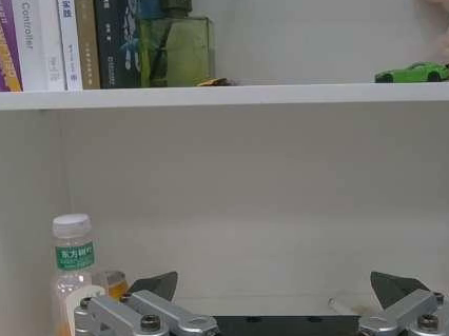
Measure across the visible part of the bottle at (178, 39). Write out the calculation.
Real size ≈ 9.0 cm
Edges: (141, 41), (212, 39)
Size in the image = sqrt((212 - 141)^2 + (41 - 39)^2) = 71 px
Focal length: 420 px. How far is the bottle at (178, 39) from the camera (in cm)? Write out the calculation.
Distance from the camera = focal length * real size / size in the image = 420 * 9.0 / 71 = 53.2 cm
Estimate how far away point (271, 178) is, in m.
0.676
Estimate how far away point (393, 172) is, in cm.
67.5
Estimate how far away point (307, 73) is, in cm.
64.4
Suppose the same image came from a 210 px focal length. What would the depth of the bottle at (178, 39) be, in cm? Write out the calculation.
Distance from the camera = focal length * real size / size in the image = 210 * 9.0 / 71 = 26.6 cm
